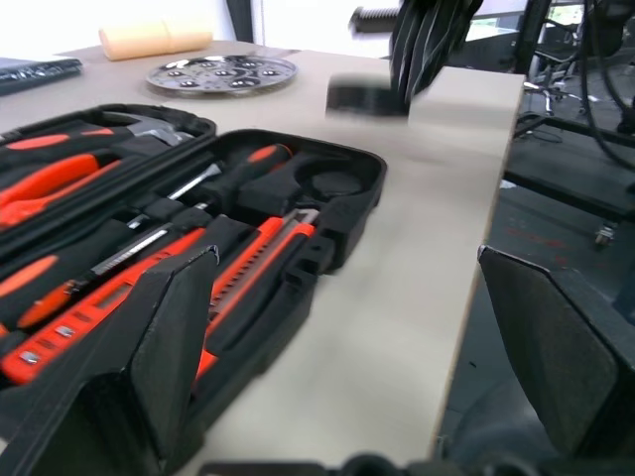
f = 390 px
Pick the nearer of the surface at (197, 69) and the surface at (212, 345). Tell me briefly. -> Closer: the surface at (212, 345)
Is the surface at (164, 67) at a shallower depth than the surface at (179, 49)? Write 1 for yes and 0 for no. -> 1
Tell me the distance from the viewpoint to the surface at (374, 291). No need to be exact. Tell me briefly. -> I'd say 20 cm.
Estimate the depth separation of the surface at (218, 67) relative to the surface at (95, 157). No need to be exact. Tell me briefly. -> 30 cm behind.
